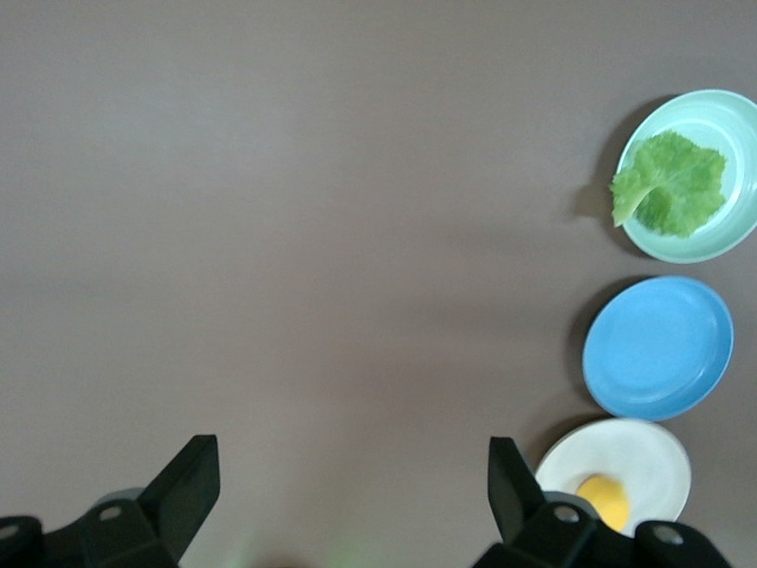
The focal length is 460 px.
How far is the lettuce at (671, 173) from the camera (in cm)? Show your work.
Physical span: about 11.8 cm
Endpoints: (658, 234), (680, 135)
Span in the image = sqrt((680 - 658)^2 + (234 - 135)^2) = 101 px
Depth = focal length * physical span / span in the image = 460 * 11.8 / 101 = 53.7 cm
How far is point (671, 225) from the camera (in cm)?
54.8
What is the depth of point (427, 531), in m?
0.67
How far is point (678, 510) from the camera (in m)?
0.66
